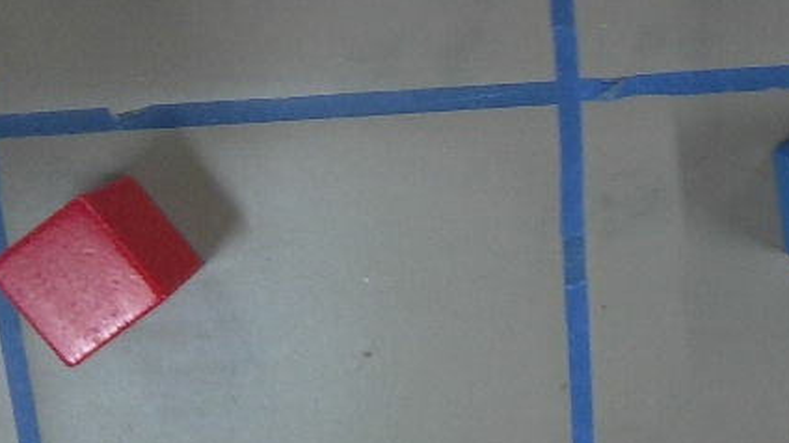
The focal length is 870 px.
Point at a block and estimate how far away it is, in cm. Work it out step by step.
Position in the image: (105, 261)
Edges: (28, 321), (162, 214)
Apparent span = √((162 - 28)² + (321 - 214)²) = 171 px
True span ≈ 6.4 cm
Depth = focal length × true span / apparent span = 870 × 6.4 / 171 = 32.6 cm
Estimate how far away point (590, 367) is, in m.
0.386
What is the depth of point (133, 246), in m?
0.326
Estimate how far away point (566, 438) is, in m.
0.392
